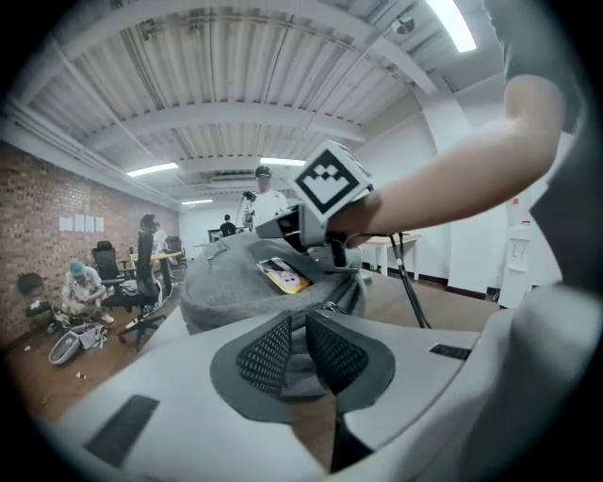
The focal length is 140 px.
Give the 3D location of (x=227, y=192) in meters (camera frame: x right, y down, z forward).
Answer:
(-2.756, -1.750, 5.113)

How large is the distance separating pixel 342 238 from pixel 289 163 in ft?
10.234

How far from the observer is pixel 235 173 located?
13.318 ft

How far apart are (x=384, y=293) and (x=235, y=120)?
262.3cm

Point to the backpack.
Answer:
(236, 278)

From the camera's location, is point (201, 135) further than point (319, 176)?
Yes

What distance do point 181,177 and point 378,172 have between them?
5.192 meters

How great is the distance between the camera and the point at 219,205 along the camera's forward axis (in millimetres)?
4999

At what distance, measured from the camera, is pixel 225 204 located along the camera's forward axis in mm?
5110

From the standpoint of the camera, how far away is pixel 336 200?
13.6 centimetres

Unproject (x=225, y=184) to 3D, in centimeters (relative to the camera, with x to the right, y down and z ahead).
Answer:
(-229.7, -166.1, 409.7)

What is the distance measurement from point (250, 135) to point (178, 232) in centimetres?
485.6

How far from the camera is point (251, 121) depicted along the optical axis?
1770mm

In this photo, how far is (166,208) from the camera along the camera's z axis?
409.5 cm

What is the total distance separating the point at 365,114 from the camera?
2035 mm

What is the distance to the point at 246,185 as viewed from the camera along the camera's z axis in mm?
4450

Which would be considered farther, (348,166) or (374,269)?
(374,269)

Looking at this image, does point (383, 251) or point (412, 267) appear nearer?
point (383, 251)
